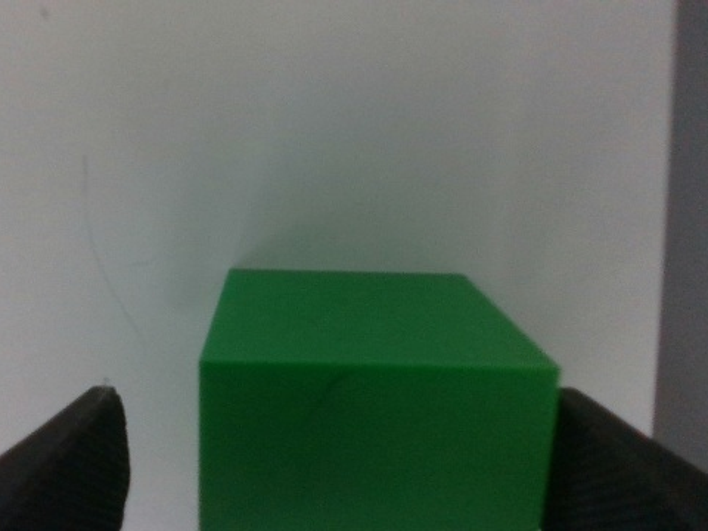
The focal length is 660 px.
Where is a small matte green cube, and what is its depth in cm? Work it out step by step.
Position in the image: (375, 398)
Opposite edges: (199, 399), (558, 399)
Size in pixels = 558 - 199 = 359 px
Physical size ≈ 5.2 cm
Depth = focal length · physical size / size in pixels = 660 · 5.2 / 359 = 9.6 cm
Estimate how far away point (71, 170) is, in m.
0.13
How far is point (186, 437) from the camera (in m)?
0.14
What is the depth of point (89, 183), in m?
0.13
